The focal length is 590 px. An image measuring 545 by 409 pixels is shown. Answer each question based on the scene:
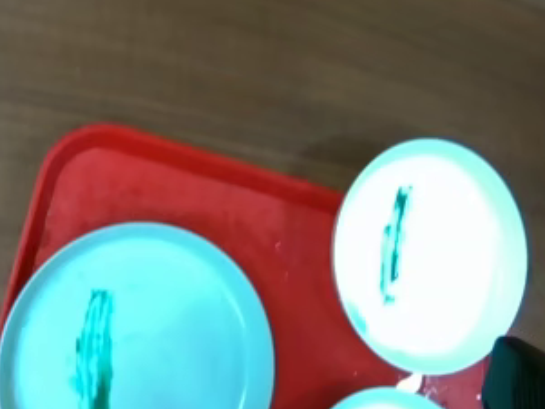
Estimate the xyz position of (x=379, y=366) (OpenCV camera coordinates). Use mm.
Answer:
(80, 125, 482)

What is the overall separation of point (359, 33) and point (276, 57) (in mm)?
93

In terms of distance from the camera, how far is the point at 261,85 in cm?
48.1

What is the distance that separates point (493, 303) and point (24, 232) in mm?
378

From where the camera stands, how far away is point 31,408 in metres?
0.359

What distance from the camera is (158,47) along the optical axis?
0.444 metres

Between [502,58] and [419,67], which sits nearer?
[419,67]

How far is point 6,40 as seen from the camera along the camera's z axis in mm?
391

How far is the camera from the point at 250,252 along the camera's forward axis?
1.471ft

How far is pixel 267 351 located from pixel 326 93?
8.69 inches

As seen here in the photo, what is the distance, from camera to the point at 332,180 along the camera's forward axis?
0.496 metres

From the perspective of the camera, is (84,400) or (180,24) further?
(180,24)

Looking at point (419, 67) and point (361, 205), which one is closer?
point (361, 205)

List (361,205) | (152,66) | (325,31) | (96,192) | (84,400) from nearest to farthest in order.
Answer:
(84,400) → (96,192) → (152,66) → (361,205) → (325,31)

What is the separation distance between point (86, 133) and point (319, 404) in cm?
26.2

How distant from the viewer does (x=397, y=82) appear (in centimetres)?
54.8

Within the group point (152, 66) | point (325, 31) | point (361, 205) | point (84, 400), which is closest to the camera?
point (84, 400)

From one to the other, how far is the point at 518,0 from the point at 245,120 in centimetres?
36.3

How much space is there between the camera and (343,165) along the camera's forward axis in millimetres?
504

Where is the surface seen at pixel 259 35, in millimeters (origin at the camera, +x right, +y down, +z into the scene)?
(-12, -143, 489)

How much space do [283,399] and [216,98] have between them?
231 mm

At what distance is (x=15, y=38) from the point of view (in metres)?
0.394

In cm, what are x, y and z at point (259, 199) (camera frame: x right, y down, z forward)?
(-1.1, -0.4, 45.9)
